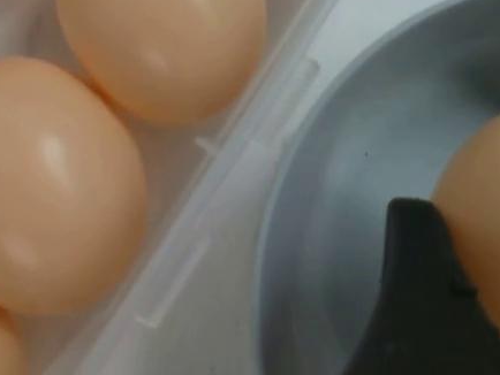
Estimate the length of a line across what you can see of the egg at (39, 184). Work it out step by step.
Actual span: about 5.3 cm
Opposite edges: (39, 61), (39, 313)
Apparent span = 313 - 61 = 252 px
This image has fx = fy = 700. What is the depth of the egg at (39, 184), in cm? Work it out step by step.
Distance = focal length * actual span / apparent span = 700 * 5.3 / 252 = 14.7 cm
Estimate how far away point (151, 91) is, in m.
0.146
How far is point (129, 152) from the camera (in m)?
0.152
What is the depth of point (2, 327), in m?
0.153
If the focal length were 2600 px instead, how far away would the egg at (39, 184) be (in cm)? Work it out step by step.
Distance = focal length * actual span / apparent span = 2600 * 5.3 / 252 = 54.7 cm
